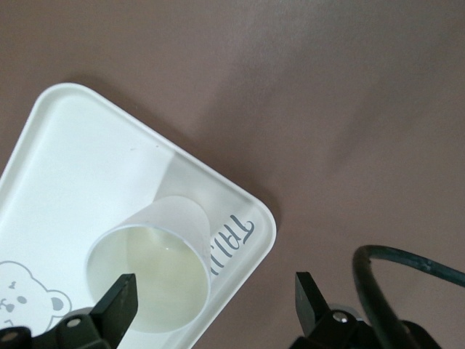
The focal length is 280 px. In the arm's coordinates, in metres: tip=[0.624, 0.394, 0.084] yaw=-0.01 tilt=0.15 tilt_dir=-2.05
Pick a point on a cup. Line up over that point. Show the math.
Cup: pixel (160, 243)
Going straight down, the gripper lands at: (227, 220)
Offset right in the picture: about -0.057 m
Offset up in the picture: about -0.018 m
Picture right, in the arm's axes = (cos(yaw), sin(yaw)) = (cos(-0.01), sin(-0.01)) = (1.000, -0.010)
Picture up, in the arm's axes = (-sin(yaw), cos(yaw)) = (0.010, 1.000)
Move = offset right * picture right + offset up * picture up = -0.057 * (1.000, -0.010) + (-0.018) * (0.010, 1.000) = (-0.057, -0.017) m
Goal = tip + move = (0.624, 0.394) + (-0.057, -0.017) = (0.567, 0.377) m
Distance to move = sqrt((-0.057)^2 + (-0.017)^2) = 0.059 m
Lined up to begin with (within 0.02 m)? 0.059 >= 0.02, so no
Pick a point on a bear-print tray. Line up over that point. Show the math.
Bear-print tray: pixel (88, 165)
Going straight down, the gripper lands at: (227, 220)
Offset right in the picture: about -0.118 m
Offset up in the picture: about 0.050 m
Picture right, in the arm's axes = (cos(yaw), sin(yaw)) = (cos(-0.01), sin(-0.01)) = (1.000, -0.010)
Picture up, in the arm's axes = (-sin(yaw), cos(yaw)) = (0.010, 1.000)
Move = offset right * picture right + offset up * picture up = -0.118 * (1.000, -0.010) + 0.050 * (0.010, 1.000) = (-0.117, 0.051) m
Goal = tip + move = (0.624, 0.394) + (-0.117, 0.051) = (0.507, 0.445) m
Distance to move = sqrt((-0.117)^2 + 0.051^2) = 0.128 m
Lined up to begin with (within 0.02 m)? 0.128 >= 0.02, so no
